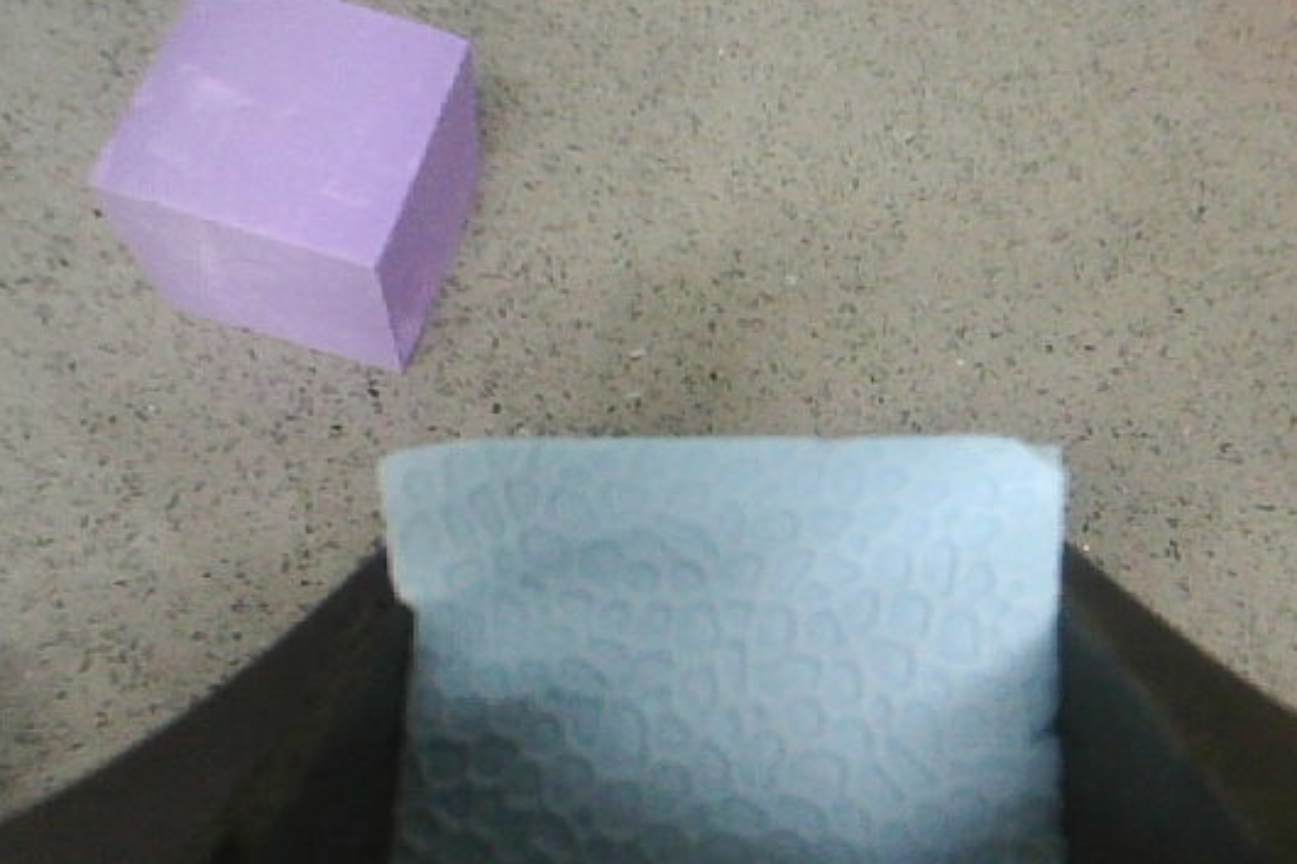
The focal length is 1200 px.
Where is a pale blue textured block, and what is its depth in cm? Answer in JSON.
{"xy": [732, 684], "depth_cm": 9.8}
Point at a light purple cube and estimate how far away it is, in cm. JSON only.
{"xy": [287, 175], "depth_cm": 24.5}
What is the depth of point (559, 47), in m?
0.34
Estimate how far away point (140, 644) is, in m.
0.26
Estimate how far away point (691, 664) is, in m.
0.10
